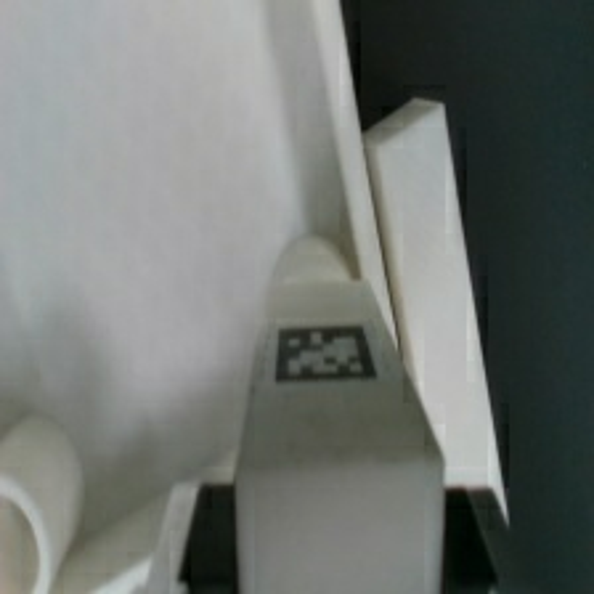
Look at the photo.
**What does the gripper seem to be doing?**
It seems to be reaching toward or handling some white parts, though the exact task isn't clear.

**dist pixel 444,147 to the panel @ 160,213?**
9.7 centimeters

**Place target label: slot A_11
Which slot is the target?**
Slot A_11

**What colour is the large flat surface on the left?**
The large flat surface on the left is white.

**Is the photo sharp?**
No, the photo is rather blurry and low in detail.

